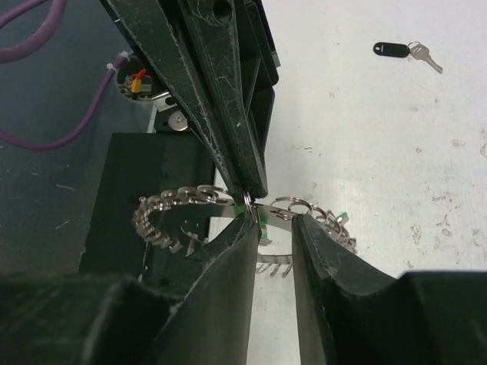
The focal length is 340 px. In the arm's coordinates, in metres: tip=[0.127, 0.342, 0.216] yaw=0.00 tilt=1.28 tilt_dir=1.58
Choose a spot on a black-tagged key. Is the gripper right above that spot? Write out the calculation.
Black-tagged key: at (396, 50)
Spot straight below the gripper: (286, 279)
Gap right in the image ~ 0.152 m
Gap up in the image ~ 0.294 m
Image right, in the arm's axes = (cos(yaw), sin(yaw)) = (cos(0.00), sin(0.00)) = (1.000, 0.000)
Image up, in the arm's axes = (-sin(yaw), cos(yaw)) = (0.000, 1.000)
Move = gap right * image right + gap up * image up = 0.152 * (1.000, 0.000) + 0.294 * (0.000, 1.000) = (0.152, 0.294) m
New position = tip + move = (0.127, 0.342) + (0.152, 0.294) = (0.279, 0.636) m
Length of the move = sqrt(0.152**2 + 0.294**2) = 0.331 m
Lined up (within 0.02 m)? 0.331 >= 0.02, so no
